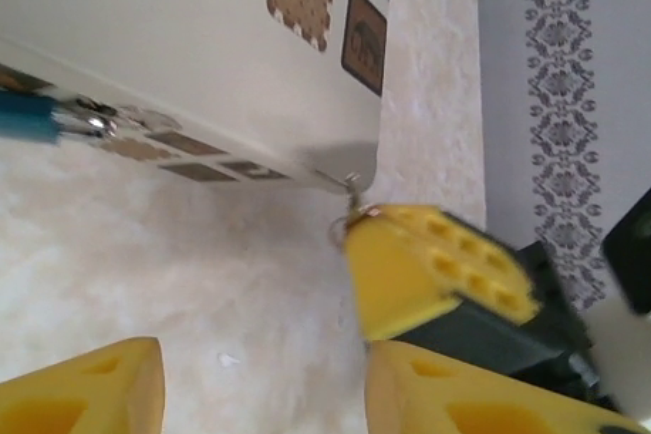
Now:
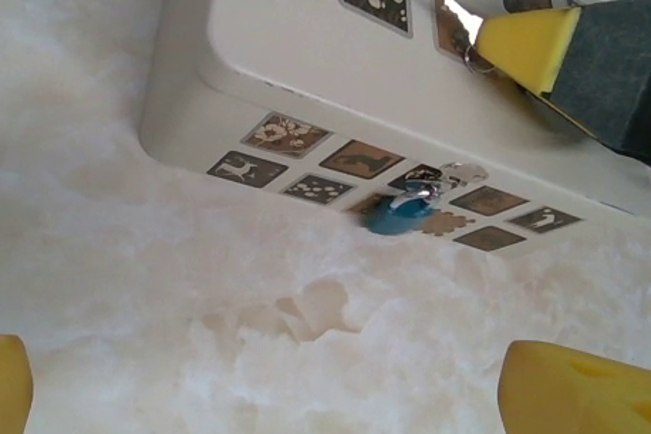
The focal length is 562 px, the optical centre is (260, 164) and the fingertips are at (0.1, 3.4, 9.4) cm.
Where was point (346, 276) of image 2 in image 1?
out of view
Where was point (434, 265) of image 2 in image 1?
[119, 204]
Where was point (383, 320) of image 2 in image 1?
[24, 277]
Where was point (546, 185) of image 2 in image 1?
[251, 145]
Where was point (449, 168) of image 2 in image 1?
[127, 110]
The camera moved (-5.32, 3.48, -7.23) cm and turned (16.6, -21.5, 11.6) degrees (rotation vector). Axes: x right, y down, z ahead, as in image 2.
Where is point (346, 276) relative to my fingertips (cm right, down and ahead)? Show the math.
Match in image 1: out of view, so can't triangulate
Depth ≈ 27.4 cm
Right of the camera = (x - centre x) · depth / focal length = (346 - 260) · 27.4 / 562 = 4.2 cm
Down from the camera = (y - centre y) · depth / focal length = (276 - 164) · 27.4 / 562 = 5.5 cm
Offset = (right, down, depth) - fingertips = (4.2, 5.5, 27.4) - (0.1, 3.4, 9.4) = (4.1, 2.1, 18.0) cm
Between the fingers? no
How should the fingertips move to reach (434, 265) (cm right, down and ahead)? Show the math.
Match in image 1: (119, 204)
Lens distortion: small
Without the rotation = (119, 204) rotated by (-16.6, 21.5, -11.6) degrees = (360, 382)
Parallax in y = 382 - 265 = 117 px
Pixels from centre = 382 - 164 = 218 px
Depth = (focal length · move down - pixels from centre · move ahead) / parallax = (562 · 3.48 - 218 · (-7.23)) / 117 = (1955.76 - (-1576.14)) / 117 = 3531.9 / 117 = 30.2 cm
Right of the camera = (x - centre x) · depth / focal length = (434 - 260) · 30.2 / 562 = 9.4 cm
Down from the camera = (y - centre y) · depth / focal length = (265 - 164) · 30.2 / 562 = 5.4 cm
Offset = (right, down, depth) - fingertips = (9.4, 5.4, 30.2) - (0.1, 3.4, 9.4) = (9.3, 2.0, 20.8) cm
Between the fingers? no
